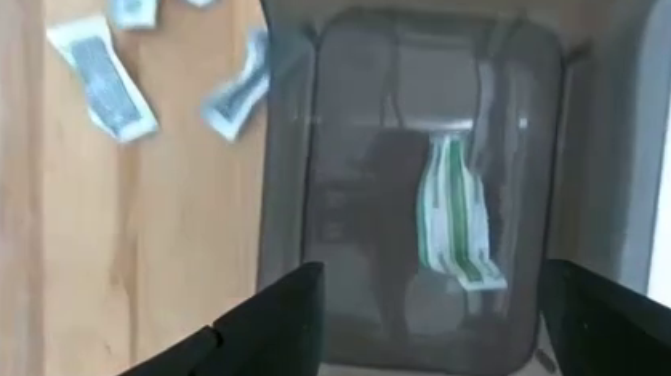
[request] Suppose an object were set at the exact midpoint of the white printed paper packet at column 452, row 220 and the thin white packet at column 231, row 101. Would it show up left of the white printed paper packet at column 452, row 220 in the image?
A) yes B) no
[reply] A
[request] After trading the spots of the small white packet at column 120, row 114 and the white printed paper packet at column 452, row 220, which way would the white printed paper packet at column 452, row 220 have moved in the picture, right or left?
A) right B) left
[reply] B
[request] With pixel columns counted from the left edge, is the centre column minus the small white packet at column 120, row 114's column negative or positive?
A) positive B) negative
[reply] A
